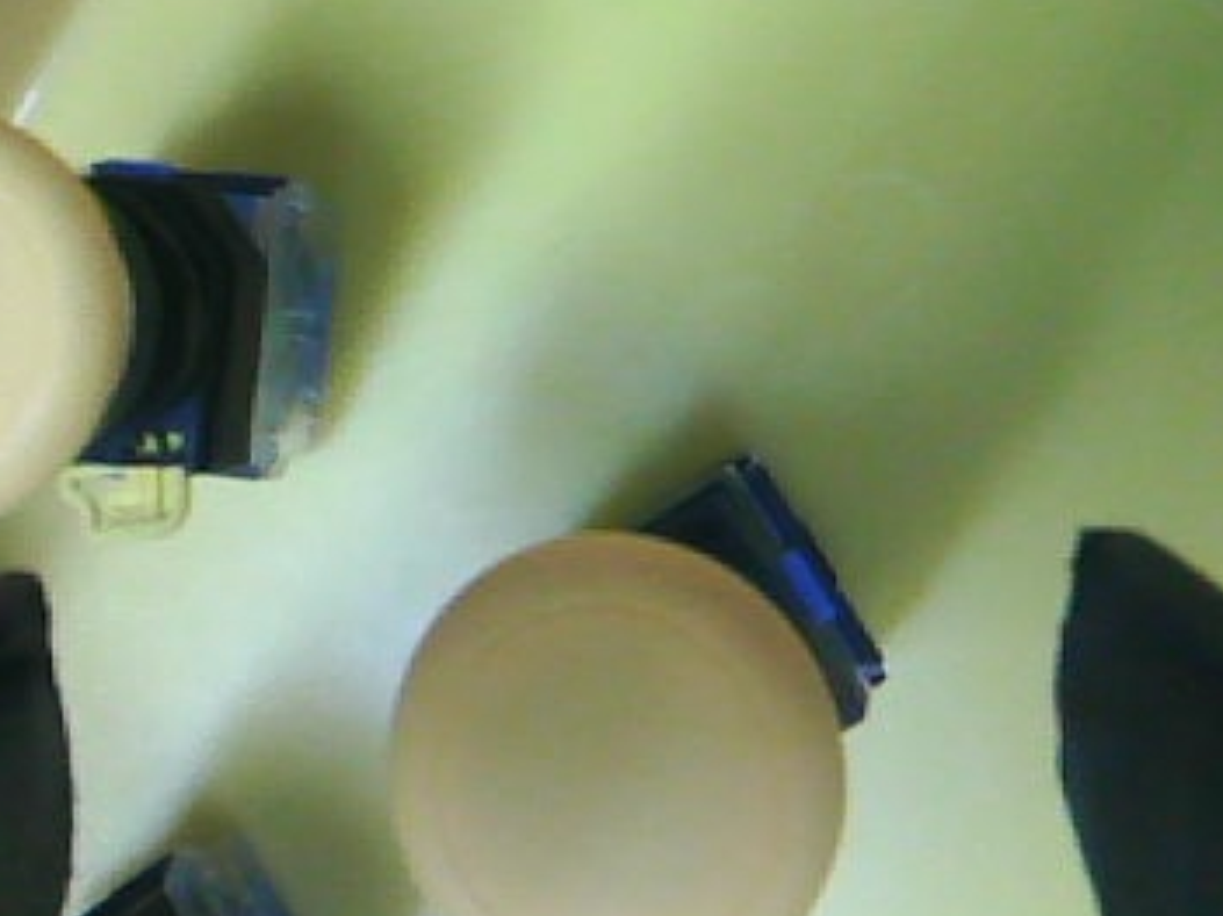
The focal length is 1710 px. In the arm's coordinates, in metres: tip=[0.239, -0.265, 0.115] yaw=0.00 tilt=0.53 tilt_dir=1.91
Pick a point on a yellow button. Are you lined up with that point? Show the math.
Yellow button: at (618, 788)
Going straight down, the gripper lands at: (648, 644)
Gap right in the image ≈ -0.003 m
Gap up in the image ≈ -0.012 m
Image right, in the arm's axes = (cos(yaw), sin(yaw)) = (cos(0.00), sin(0.00)) = (1.000, 0.000)
Image up, in the arm's axes = (-sin(yaw), cos(yaw)) = (0.000, 1.000)
Move = gap right × image right + gap up × image up = -0.003 × (1.000, 0.000) + (-0.012) × (0.000, 1.000) = (-0.003, -0.012) m
New position = tip + move = (0.239, -0.265) + (-0.003, -0.012) = (0.236, -0.277) m
Length of the move = √((-0.003)² + (-0.012)²) = 0.012 m
Lined up (within 0.02 m)? 0.012 < 0.02, so yes
